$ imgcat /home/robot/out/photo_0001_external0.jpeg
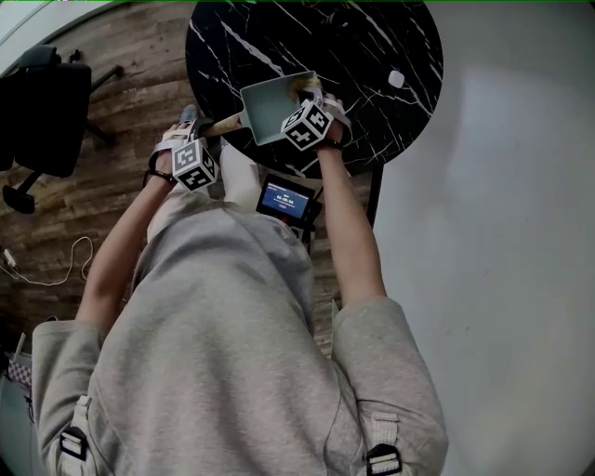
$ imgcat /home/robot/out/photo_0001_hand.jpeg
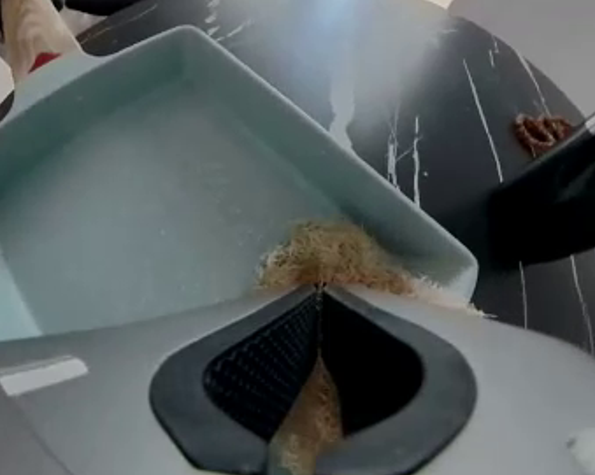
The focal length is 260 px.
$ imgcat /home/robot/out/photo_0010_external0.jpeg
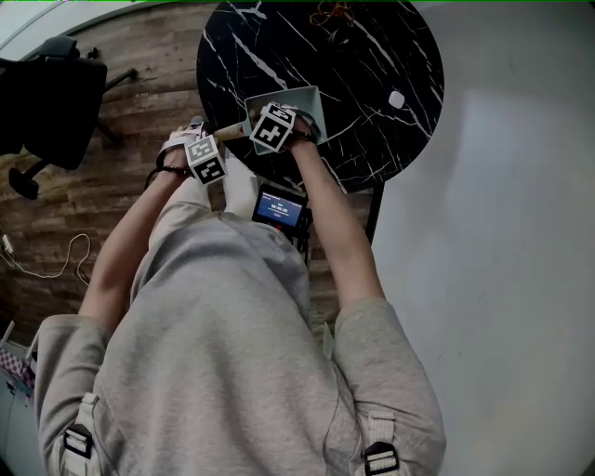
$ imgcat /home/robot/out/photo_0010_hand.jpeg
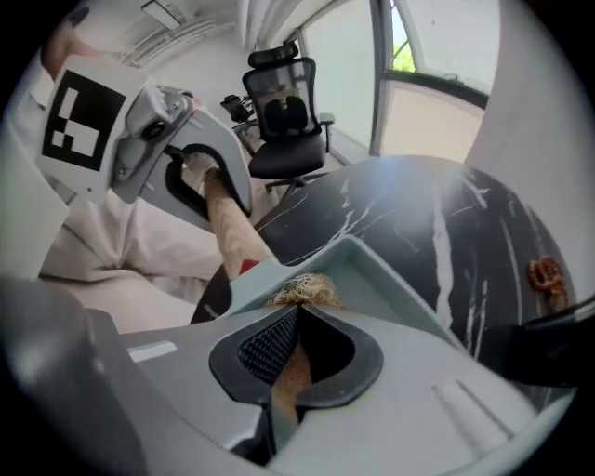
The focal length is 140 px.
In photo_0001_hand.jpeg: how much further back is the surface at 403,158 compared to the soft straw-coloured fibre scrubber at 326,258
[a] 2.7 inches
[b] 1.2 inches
b
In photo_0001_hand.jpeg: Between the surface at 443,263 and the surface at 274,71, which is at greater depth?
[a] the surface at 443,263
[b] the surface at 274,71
b
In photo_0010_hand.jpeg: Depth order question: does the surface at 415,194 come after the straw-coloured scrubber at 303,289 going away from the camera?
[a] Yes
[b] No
a
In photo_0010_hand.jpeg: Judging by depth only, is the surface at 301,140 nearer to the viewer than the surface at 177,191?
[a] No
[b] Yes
a
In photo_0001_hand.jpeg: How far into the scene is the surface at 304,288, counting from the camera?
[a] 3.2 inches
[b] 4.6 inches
b
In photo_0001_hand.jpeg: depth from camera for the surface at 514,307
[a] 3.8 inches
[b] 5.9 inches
b
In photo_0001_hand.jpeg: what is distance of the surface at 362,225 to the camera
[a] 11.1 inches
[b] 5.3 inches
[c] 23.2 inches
b
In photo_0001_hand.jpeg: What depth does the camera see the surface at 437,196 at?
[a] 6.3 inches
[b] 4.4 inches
a
